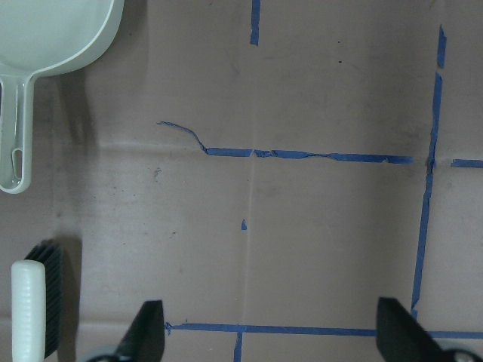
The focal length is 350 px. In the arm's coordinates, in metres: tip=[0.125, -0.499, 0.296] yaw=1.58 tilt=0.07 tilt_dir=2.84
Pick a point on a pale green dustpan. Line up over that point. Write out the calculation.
Pale green dustpan: pixel (49, 37)
Going straight down, the gripper lands at: (248, 214)
Offset right in the image ≈ -0.242 m
Offset up in the image ≈ 0.228 m
Image right, in the arm's axes = (cos(yaw), sin(yaw)) = (cos(1.58), sin(1.58)) = (-0.009, 1.000)
Image up, in the arm's axes = (-sin(yaw), cos(yaw)) = (-1.000, -0.009)
Move = offset right × image right + offset up × image up = -0.242 × (-0.009, 1.000) + 0.228 × (-1.000, -0.009) = (-0.226, -0.244) m
Goal = tip + move = (0.125, -0.499) + (-0.226, -0.244) = (-0.101, -0.743) m
Length of the move = √((-0.226)² + (-0.244)²) = 0.333 m
Already lined up (within 0.02 m)? 0.333 ≥ 0.02, so no
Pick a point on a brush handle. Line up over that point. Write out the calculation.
Brush handle: pixel (29, 314)
Going straight down, the gripper lands at: (248, 214)
Offset right in the image ≈ -0.266 m
Offset up in the image ≈ -0.109 m
Image right, in the arm's axes = (cos(yaw), sin(yaw)) = (cos(1.58), sin(1.58)) = (-0.009, 1.000)
Image up, in the arm's axes = (-sin(yaw), cos(yaw)) = (-1.000, -0.009)
Move = offset right × image right + offset up × image up = -0.266 × (-0.009, 1.000) + (-0.109) × (-1.000, -0.009) = (0.111, -0.265) m
Goal = tip + move = (0.125, -0.499) + (0.111, -0.265) = (0.236, -0.764) m
Length of the move = √(0.111² + (-0.265)²) = 0.287 m
Already lined up (within 0.02 m)? 0.287 ≥ 0.02, so no
